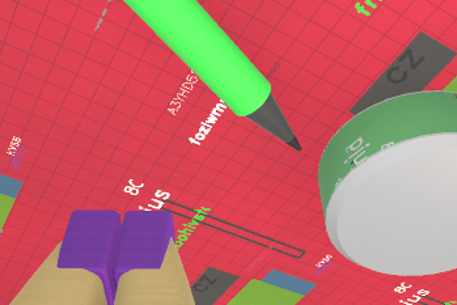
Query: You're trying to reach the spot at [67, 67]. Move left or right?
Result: left
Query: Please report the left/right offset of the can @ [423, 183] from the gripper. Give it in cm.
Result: right: 9.3 cm
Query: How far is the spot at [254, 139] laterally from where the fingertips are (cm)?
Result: right: 2.9 cm
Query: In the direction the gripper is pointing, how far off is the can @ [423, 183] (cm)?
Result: ~7.5 cm
